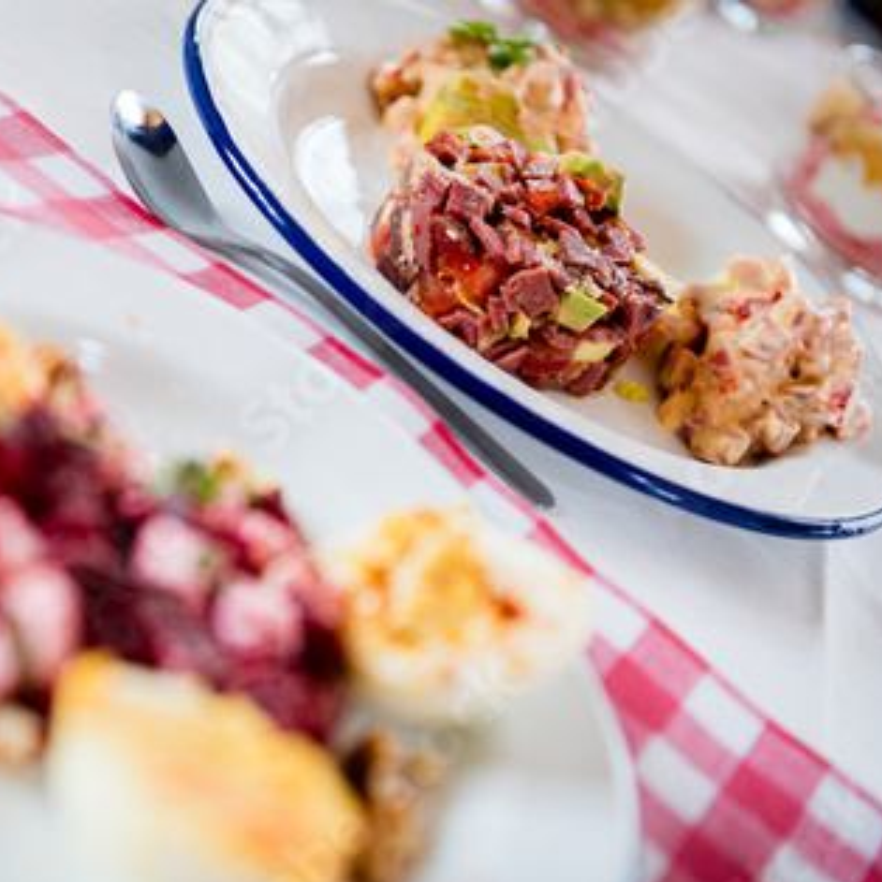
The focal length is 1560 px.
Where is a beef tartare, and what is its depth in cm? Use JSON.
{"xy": [521, 257], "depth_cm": 42.6}
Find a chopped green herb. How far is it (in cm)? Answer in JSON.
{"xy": [495, 43], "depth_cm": 52.7}
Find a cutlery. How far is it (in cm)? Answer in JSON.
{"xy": [209, 231], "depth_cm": 41.7}
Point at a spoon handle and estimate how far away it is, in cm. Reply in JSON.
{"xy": [400, 369], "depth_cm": 41.4}
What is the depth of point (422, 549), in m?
0.305
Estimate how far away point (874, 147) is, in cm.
59.3
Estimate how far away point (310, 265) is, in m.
0.411
